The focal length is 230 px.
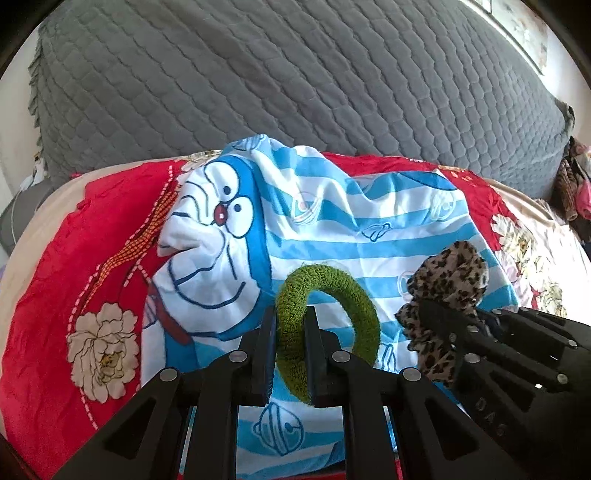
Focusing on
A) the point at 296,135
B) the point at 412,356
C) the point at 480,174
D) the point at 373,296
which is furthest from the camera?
the point at 480,174

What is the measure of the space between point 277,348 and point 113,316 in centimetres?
15.8

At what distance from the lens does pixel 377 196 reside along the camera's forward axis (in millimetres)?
204

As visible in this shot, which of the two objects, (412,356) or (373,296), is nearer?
(412,356)

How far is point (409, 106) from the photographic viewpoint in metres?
0.37

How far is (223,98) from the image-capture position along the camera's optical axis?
33.3 cm

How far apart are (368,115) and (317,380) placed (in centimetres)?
47.3

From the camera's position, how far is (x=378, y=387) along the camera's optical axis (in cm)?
6.1

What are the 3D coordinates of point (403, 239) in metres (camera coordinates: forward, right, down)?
(0.228, 0.121, -0.015)

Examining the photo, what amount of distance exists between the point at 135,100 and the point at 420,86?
1.921 ft

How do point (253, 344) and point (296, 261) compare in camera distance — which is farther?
point (296, 261)

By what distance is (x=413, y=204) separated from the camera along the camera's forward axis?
20.1 cm

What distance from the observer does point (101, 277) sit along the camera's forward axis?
0.17 meters

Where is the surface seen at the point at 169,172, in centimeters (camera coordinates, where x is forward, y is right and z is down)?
(29.2, -18.3, -12.1)

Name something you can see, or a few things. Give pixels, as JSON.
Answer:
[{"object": "green scrunchie", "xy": [329, 325]}]

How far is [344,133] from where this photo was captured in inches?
16.02

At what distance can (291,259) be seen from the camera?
8.43 inches

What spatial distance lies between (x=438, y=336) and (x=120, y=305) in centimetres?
25.0
